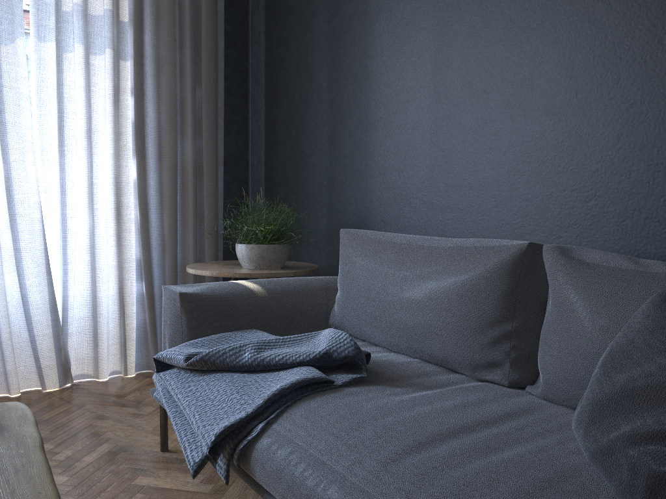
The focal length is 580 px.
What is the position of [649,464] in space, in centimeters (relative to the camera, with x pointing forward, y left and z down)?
(80, -44, 29)

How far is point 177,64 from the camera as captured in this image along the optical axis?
296 centimetres

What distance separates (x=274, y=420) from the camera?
1.36m

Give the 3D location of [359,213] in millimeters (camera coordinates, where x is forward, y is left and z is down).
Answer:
(2563, -120, -201)

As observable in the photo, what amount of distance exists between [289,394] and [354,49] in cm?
171

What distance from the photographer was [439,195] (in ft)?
7.04

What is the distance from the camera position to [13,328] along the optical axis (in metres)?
2.66

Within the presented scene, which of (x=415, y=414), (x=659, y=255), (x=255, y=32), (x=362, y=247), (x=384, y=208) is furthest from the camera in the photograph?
(x=255, y=32)

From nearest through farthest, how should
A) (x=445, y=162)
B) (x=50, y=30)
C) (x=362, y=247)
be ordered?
(x=362, y=247) → (x=445, y=162) → (x=50, y=30)

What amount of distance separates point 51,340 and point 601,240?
94.1 inches

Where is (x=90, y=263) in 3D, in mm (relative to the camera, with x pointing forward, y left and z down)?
(2842, 1197, 23)

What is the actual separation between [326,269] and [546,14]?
1.49 meters

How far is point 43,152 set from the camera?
2.68 meters

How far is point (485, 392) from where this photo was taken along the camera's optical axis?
4.71ft

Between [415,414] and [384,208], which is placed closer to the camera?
[415,414]

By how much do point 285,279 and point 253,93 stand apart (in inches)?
63.9

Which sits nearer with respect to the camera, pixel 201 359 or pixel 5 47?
pixel 201 359

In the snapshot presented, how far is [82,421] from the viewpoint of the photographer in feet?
7.65

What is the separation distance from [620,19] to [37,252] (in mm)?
2490

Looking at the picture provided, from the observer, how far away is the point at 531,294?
1.49 m

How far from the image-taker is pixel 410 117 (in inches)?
89.1

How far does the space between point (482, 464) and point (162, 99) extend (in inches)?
100.0

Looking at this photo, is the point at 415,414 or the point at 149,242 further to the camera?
the point at 149,242
